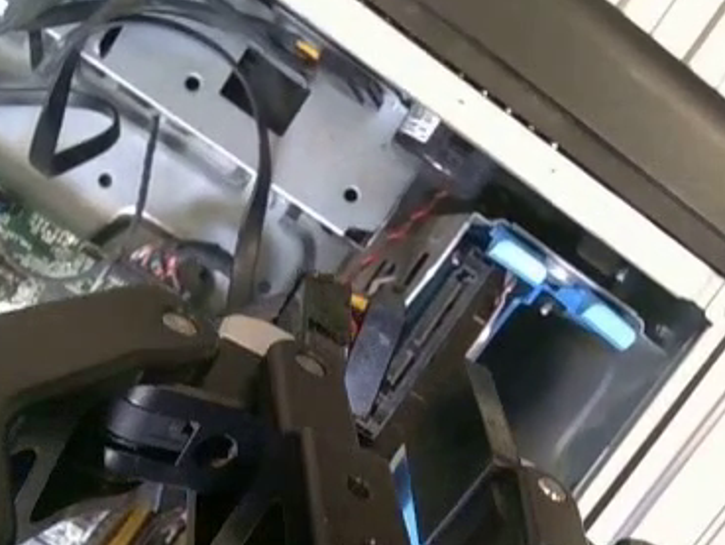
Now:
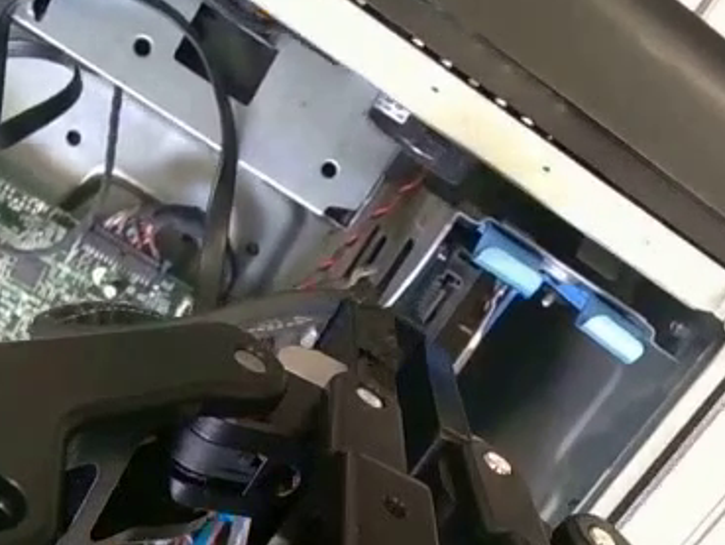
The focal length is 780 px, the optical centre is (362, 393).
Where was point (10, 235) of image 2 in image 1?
[41, 264]
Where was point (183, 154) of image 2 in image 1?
[206, 197]
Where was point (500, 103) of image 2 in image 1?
[515, 115]
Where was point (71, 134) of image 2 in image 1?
[103, 177]
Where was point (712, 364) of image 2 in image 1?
[693, 351]
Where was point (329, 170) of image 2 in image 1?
[351, 195]
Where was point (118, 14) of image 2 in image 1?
[174, 55]
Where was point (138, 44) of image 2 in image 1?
[189, 81]
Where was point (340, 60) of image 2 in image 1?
[380, 75]
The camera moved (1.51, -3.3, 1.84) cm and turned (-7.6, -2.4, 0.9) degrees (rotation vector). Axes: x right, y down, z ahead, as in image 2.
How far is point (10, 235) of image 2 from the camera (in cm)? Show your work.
Same point in image 1: (41, 264)
Lens distortion: small
With the camera's turn undone = (41, 264) rotated by (7.6, 2.4, -0.9) degrees = (67, 163)
Parallax in y = 163 - 235 = -72 px
Pixels from centre = 163 - 393 = -230 px
Depth = (focal length · move down - pixels from centre · move ahead) / parallax = (780 · (-3.3) - (-230) · 1.84) / (-72) = (-2574 - (-423.2)) / (-72) = -2150.8 / (-72) = 29.9 cm
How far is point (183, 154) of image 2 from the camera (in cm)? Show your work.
Same point in image 1: (206, 197)
Lens distortion: small
With the camera's turn undone = (206, 197) rotated by (7.6, 2.4, -0.9) degrees = (230, 87)
Parallax in y = 87 - 154 = -67 px
Pixels from centre = 87 - 393 = -306 px
Depth = (focal length · move down - pixels from centre · move ahead) / parallax = (780 · (-3.3) - (-306) · 1.84) / (-67) = (-2574 - (-563.04)) / (-67) = -2010.96 / (-67) = 30.0 cm
